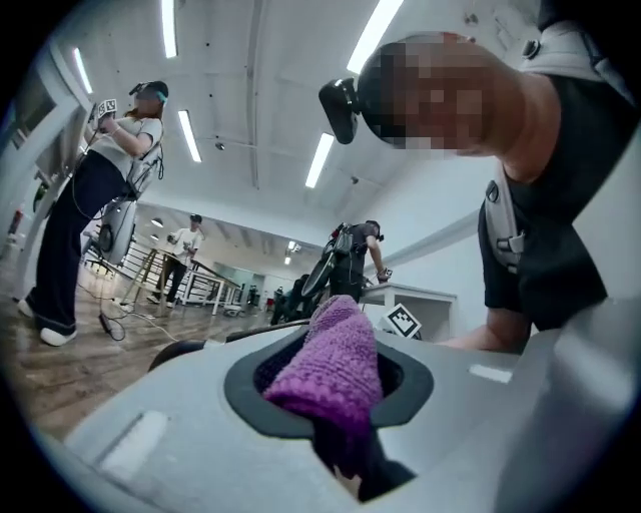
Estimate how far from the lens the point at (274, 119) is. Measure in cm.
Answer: About 218.1 cm.
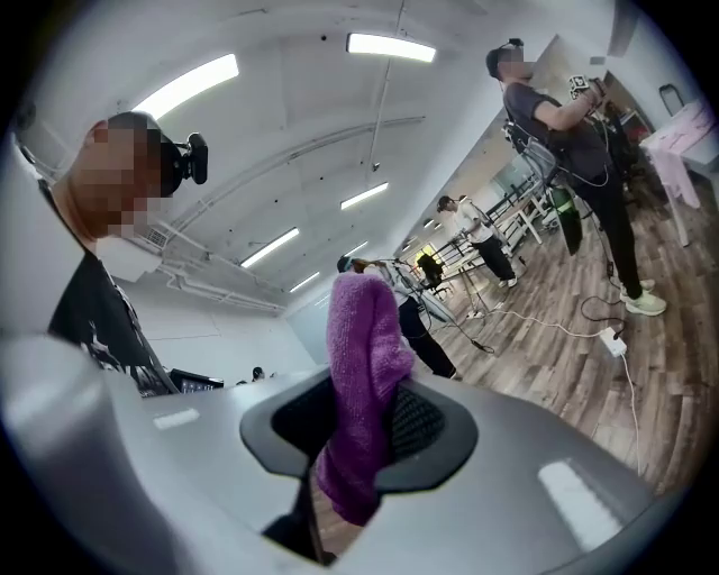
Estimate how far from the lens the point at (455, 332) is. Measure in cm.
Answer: About 202.9 cm.
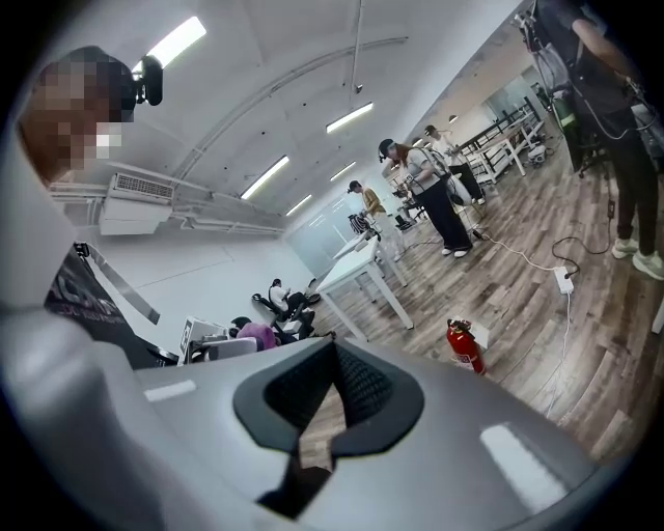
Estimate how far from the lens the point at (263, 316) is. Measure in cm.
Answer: About 291.9 cm.
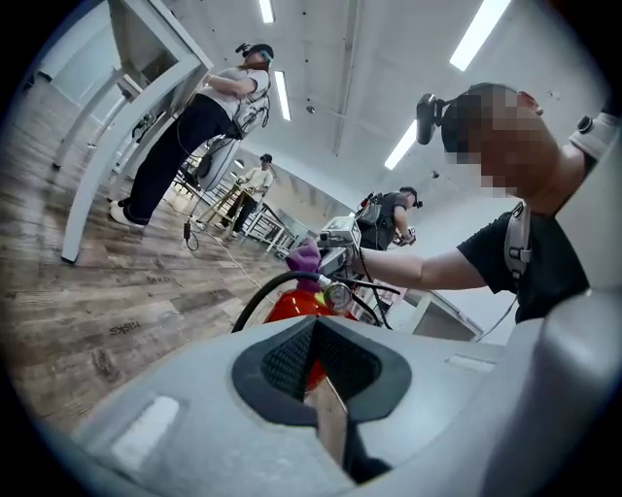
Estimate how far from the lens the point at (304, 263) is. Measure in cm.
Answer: About 24.6 cm.
